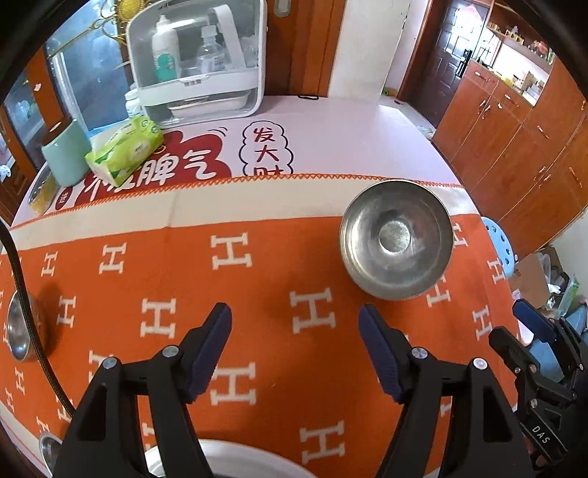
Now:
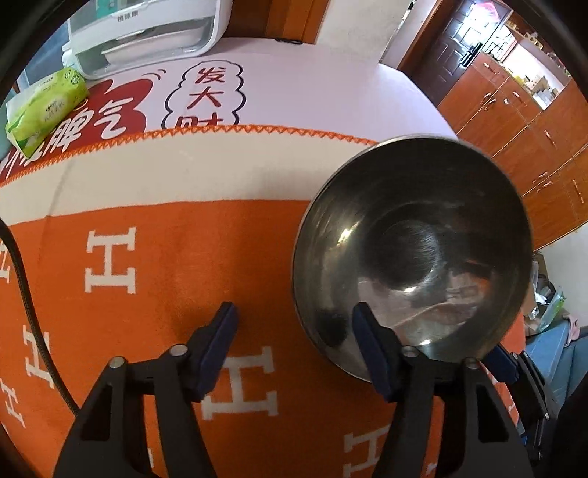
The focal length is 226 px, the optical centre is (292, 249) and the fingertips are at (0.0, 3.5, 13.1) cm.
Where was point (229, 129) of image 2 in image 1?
[289, 177]
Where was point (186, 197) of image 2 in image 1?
[274, 216]
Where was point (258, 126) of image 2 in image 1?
[306, 174]
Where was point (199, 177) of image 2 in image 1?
[279, 206]
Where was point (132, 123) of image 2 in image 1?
[219, 169]
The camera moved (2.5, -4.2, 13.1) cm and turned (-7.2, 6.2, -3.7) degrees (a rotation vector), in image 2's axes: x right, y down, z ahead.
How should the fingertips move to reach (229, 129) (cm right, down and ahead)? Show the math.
In image 1: (289, 177)
Lens distortion: too large to triangulate
Depth ≈ 17.1 cm
Right of the camera ≈ -5.4 cm
Down from the camera ≈ -10.4 cm
Offset = (right, down, depth) − fingertips = (-5.4, -10.4, 17.1) − (0.0, 3.5, 13.1) = (-5.4, -13.9, 4.0) cm
Between the fingers? no
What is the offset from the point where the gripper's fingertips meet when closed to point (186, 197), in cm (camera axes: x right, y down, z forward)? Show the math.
In image 1: (274, 216)
Lens distortion: too large to triangulate
Depth ≈ 14.2 cm
Right of the camera ≈ -7.4 cm
Down from the camera ≈ -3.6 cm
Offset = (right, down, depth) − fingertips = (-7.4, -3.6, 14.2) − (0.0, 3.5, 13.1) = (-7.4, -7.1, 1.1) cm
Between the fingers? no
